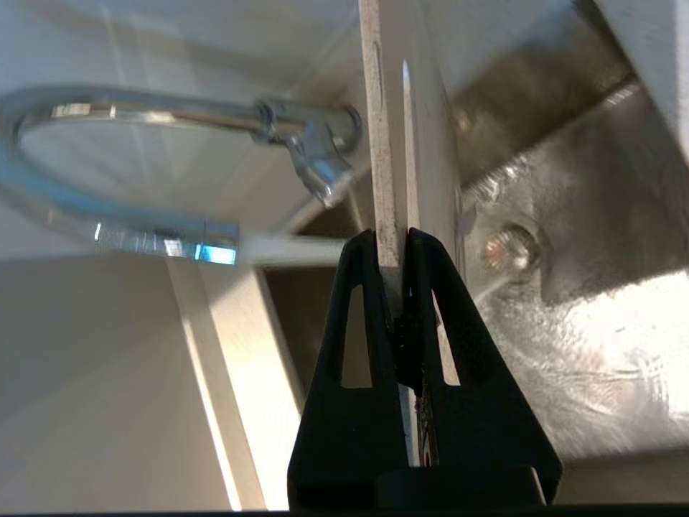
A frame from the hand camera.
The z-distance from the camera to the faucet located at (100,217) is 8.8in.
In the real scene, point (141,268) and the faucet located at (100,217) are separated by 26.5in, point to point.
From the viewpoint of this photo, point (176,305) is 33.9in away.
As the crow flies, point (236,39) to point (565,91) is 13.1in.
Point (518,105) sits 19.1in from the camera.
